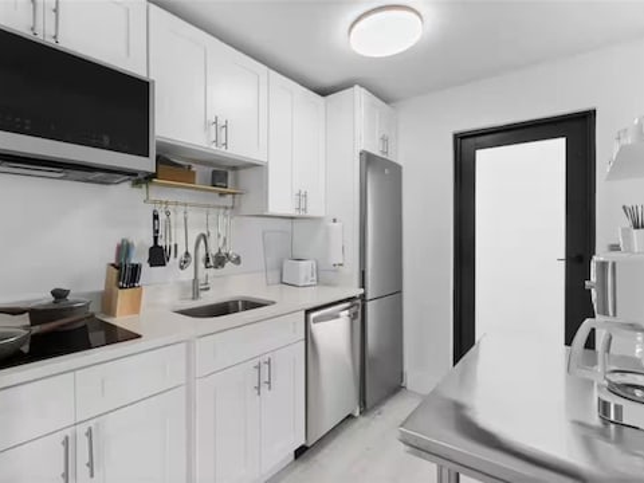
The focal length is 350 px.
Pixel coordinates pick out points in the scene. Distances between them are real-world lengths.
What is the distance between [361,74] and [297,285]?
5.35 feet

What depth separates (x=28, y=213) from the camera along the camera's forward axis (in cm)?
143

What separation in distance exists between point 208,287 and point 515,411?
1.73 meters

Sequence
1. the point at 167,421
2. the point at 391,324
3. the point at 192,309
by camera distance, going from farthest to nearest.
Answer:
the point at 391,324 > the point at 192,309 > the point at 167,421

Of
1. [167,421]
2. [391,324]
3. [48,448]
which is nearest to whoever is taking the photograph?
[48,448]

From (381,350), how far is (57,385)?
2.16 metres

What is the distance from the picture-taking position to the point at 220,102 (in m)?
1.92

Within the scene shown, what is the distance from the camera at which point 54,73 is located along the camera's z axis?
47.5 inches

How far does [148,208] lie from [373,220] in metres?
1.56

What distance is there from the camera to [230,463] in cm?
155

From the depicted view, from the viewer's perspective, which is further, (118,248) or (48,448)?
(118,248)

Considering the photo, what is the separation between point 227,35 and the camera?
2035mm

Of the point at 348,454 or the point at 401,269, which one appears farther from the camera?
the point at 401,269

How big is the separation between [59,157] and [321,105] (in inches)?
76.7

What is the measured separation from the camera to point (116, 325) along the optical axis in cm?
141

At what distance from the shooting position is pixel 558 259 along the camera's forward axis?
2.57 m

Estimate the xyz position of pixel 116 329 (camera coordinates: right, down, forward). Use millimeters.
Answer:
(-827, 351, 1331)

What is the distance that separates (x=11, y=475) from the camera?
0.91 m

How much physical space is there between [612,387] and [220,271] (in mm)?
1972

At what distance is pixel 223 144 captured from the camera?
1.92 m

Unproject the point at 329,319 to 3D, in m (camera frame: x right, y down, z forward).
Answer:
(0.04, 0.49, 2.18)

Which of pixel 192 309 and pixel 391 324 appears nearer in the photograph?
pixel 192 309

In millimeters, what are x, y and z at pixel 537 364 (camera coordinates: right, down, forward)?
(733, 422, 1247)
